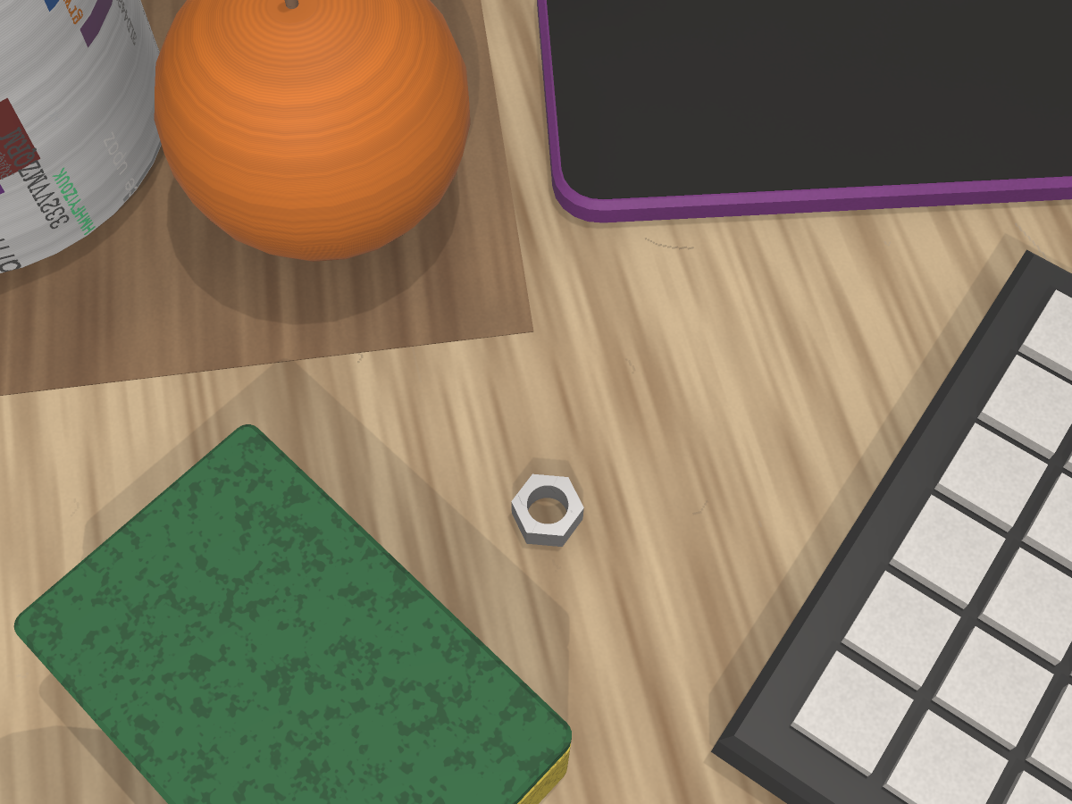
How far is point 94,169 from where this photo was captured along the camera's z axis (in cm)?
28.5

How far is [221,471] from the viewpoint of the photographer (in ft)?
0.802

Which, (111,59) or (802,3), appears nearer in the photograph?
(111,59)

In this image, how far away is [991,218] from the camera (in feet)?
1.010

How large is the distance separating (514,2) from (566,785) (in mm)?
194

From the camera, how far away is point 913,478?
0.864ft

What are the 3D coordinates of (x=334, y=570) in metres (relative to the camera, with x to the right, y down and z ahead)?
(-0.036, 0.030, 0.236)

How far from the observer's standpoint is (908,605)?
24.9 centimetres

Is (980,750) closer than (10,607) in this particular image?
Yes

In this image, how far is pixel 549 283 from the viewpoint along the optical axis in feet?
0.981

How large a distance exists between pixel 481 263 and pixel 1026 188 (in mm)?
126

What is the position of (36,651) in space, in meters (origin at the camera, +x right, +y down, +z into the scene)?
(-0.087, 0.043, 0.230)

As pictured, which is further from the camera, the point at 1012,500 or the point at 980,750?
the point at 1012,500

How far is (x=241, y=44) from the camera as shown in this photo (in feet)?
0.828

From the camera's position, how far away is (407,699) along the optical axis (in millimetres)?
226

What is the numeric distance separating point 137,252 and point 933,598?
18.8 centimetres

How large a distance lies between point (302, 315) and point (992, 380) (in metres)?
0.149
